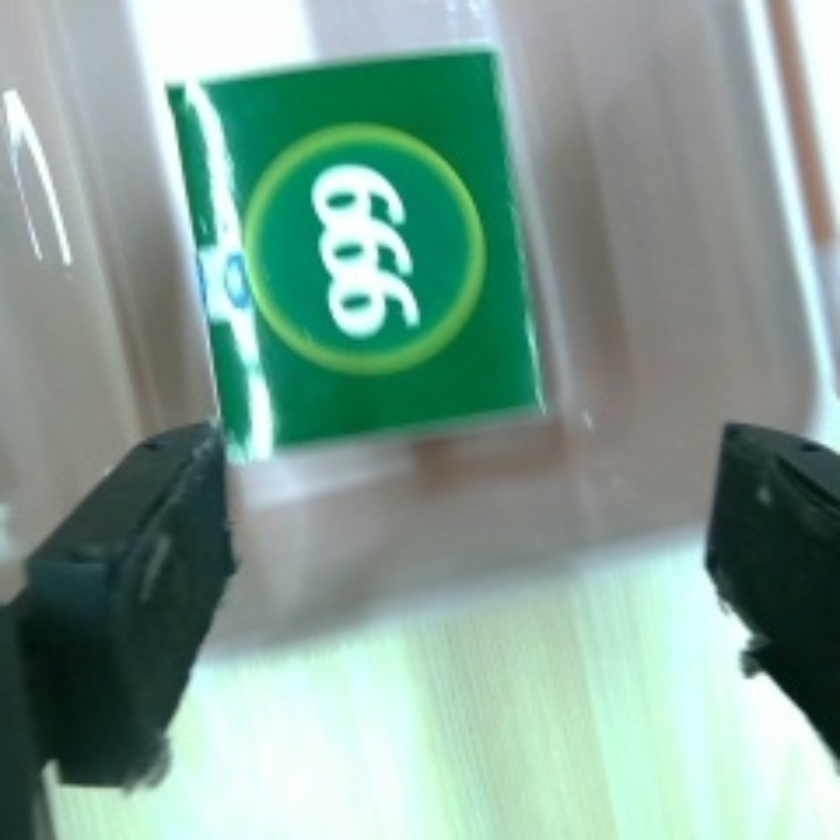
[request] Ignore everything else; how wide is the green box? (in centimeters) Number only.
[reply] 6.3
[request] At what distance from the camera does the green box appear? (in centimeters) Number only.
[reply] 14.9
